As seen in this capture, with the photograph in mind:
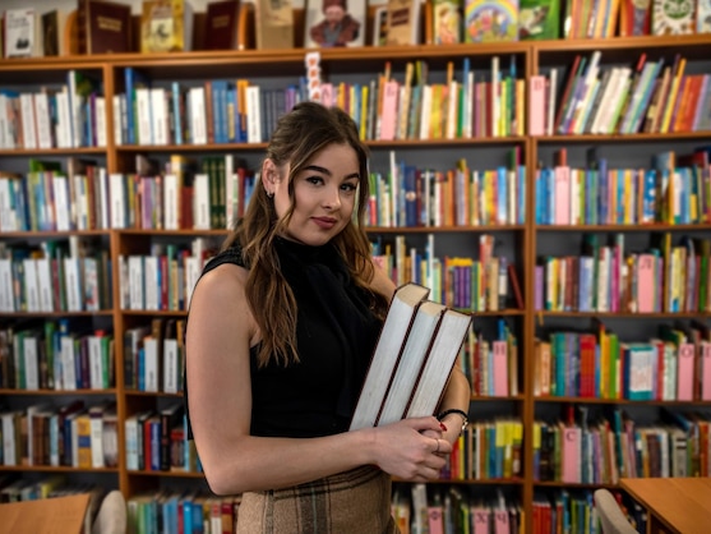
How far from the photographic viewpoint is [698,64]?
2.76 meters

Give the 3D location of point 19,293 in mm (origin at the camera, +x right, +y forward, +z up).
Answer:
(-1576, 2763, -123)

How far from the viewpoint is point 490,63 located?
273 centimetres

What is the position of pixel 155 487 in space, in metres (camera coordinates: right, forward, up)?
(-1.01, 2.97, -1.11)

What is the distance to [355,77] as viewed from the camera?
9.54 feet

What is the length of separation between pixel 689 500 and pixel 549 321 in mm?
1485

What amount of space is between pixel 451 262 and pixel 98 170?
1671mm

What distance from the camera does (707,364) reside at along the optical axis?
253 cm

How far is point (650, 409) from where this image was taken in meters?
2.86

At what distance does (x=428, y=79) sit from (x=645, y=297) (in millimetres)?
1404

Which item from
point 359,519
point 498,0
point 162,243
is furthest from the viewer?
point 162,243

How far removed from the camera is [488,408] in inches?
116

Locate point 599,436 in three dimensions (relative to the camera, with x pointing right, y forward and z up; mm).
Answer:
(1069, 2602, -742)

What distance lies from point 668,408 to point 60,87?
3.38 metres

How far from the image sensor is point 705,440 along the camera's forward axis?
2.56 metres

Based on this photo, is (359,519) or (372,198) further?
(372,198)

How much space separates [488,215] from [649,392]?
1033mm

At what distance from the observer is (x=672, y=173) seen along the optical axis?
251cm

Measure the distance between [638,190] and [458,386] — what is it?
5.78ft

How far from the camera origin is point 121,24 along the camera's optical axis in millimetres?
2771

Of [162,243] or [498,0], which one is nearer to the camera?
[498,0]

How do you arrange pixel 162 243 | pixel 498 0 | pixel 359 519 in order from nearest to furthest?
pixel 359 519 → pixel 498 0 → pixel 162 243

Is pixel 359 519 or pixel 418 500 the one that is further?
pixel 418 500
